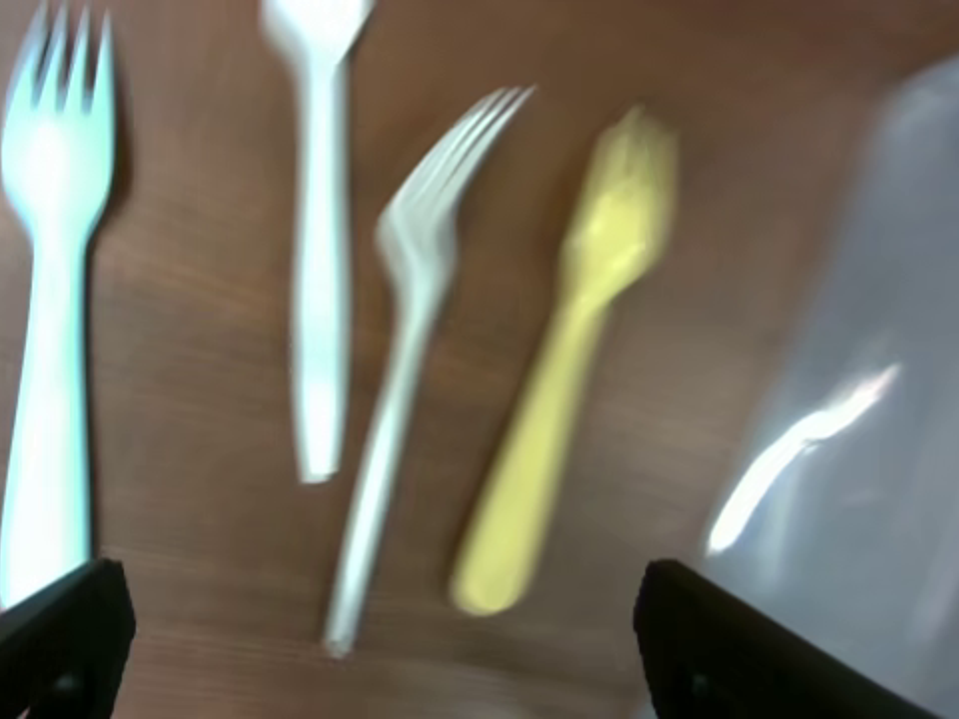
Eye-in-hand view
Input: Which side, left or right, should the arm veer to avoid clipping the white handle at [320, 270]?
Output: Right.
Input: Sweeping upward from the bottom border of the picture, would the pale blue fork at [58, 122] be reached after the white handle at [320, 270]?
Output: Yes.
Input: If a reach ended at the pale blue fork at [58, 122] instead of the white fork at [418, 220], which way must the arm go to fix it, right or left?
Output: Right.
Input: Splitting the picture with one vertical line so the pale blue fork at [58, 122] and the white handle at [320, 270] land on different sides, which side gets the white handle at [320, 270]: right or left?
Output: Right.
